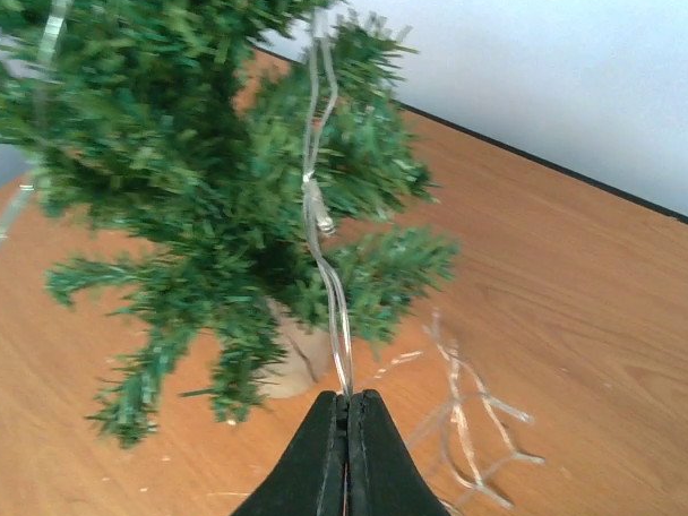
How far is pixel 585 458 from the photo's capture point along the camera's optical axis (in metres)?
0.34

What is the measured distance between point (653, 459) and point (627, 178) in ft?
1.01

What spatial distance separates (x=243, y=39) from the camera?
0.15 metres

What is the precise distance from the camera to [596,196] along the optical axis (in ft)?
1.62

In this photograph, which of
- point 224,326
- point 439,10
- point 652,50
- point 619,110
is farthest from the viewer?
point 439,10

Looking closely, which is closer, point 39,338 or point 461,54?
point 39,338

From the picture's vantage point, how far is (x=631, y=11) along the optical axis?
390 mm

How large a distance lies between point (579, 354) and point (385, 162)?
0.977ft

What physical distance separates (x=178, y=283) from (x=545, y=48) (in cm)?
46.0

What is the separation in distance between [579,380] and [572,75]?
0.31 m

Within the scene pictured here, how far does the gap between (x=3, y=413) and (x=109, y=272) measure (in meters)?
0.24

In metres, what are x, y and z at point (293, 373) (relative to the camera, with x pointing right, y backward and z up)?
(-0.042, -0.366, -0.096)

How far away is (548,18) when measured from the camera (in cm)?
44.1

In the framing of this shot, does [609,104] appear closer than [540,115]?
Yes

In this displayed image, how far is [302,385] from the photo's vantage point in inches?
15.28

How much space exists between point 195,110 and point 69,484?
0.37 meters

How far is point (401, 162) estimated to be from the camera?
20.3 cm

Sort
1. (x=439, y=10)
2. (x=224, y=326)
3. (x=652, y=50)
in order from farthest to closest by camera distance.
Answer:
1. (x=439, y=10)
2. (x=652, y=50)
3. (x=224, y=326)

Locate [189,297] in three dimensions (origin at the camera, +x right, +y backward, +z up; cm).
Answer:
(-6.2, -17.9, -1.6)

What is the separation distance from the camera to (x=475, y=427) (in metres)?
0.36

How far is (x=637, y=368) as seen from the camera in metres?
0.38

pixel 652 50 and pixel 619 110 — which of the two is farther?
pixel 619 110

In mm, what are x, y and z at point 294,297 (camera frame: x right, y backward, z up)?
(-24, -216, -19)
